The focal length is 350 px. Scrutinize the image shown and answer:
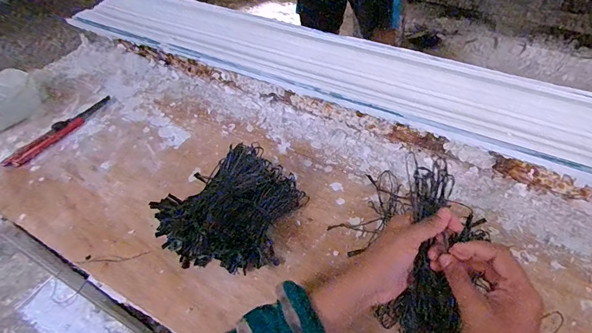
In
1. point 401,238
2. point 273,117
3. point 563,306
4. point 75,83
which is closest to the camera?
point 401,238

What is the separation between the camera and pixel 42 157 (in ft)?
2.042

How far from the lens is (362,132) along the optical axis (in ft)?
1.957

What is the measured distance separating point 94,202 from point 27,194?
10.9 centimetres

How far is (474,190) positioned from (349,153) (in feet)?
0.648

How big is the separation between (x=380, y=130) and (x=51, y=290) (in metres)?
1.324

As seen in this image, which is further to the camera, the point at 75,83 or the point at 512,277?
the point at 75,83

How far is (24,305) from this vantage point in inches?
50.65

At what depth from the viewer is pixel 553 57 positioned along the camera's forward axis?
1.959 m

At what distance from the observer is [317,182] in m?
0.541

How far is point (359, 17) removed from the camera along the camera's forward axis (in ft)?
4.254

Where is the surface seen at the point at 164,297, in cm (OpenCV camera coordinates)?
(-15.7, 15.8, 43.9)

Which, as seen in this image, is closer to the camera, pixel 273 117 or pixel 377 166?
pixel 377 166

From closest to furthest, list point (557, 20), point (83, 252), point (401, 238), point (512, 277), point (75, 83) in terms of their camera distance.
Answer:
point (512, 277), point (401, 238), point (83, 252), point (75, 83), point (557, 20)

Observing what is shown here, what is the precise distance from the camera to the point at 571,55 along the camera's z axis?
6.317 feet

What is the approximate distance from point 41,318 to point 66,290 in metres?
0.104

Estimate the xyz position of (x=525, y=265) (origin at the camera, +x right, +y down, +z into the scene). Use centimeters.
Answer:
(28.8, 12.3, 42.1)

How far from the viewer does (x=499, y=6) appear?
2.037m

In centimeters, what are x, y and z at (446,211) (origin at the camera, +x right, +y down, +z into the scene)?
(14.8, 4.4, 33.5)

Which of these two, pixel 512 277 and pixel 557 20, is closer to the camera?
pixel 512 277

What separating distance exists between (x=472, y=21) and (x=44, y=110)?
2.298 meters

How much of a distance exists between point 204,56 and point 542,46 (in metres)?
2.146

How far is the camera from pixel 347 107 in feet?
1.921
